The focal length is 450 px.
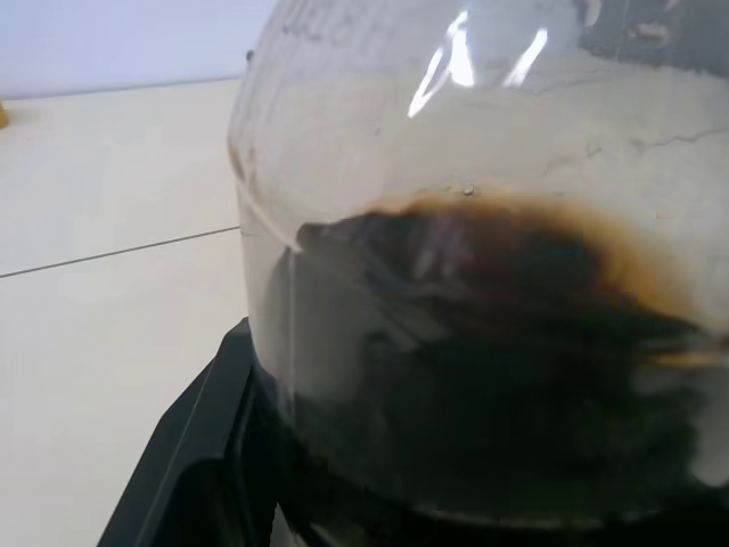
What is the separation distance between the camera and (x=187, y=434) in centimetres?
6.2

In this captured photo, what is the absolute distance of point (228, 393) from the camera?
0.219 feet

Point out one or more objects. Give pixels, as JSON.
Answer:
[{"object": "drink", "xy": [490, 364]}]
